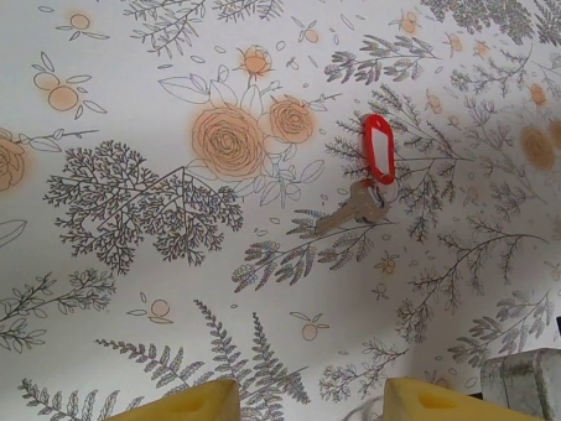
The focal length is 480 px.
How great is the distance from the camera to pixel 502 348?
0.29 metres

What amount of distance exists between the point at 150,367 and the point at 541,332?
254 mm

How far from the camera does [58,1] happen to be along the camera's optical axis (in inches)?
9.16

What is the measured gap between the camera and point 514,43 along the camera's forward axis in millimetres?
404

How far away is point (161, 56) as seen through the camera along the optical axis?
0.25m

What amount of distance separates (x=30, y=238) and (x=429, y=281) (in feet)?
0.68

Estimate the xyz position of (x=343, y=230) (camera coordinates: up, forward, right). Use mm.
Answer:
(-11, 264, 35)

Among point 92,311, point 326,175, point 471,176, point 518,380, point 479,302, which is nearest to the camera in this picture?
point 518,380

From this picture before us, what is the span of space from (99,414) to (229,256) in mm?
85

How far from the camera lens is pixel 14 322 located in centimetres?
18.4

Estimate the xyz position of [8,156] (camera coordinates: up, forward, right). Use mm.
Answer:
(22, 201, -111)

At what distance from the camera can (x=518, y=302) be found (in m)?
0.31

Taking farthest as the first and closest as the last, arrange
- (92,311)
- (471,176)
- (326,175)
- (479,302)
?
(471,176) > (479,302) > (326,175) > (92,311)

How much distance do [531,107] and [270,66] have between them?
239 millimetres

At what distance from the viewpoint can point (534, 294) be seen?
1.043 feet

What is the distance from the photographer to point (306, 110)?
27.9 cm

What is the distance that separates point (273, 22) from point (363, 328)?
0.603 feet

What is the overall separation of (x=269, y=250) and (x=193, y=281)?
0.137 ft

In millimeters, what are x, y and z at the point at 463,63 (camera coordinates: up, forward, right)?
(112, 363, 140)

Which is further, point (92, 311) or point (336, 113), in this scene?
point (336, 113)

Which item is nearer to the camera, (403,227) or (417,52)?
(403,227)

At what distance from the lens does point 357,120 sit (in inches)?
11.58

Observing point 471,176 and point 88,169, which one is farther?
point 471,176
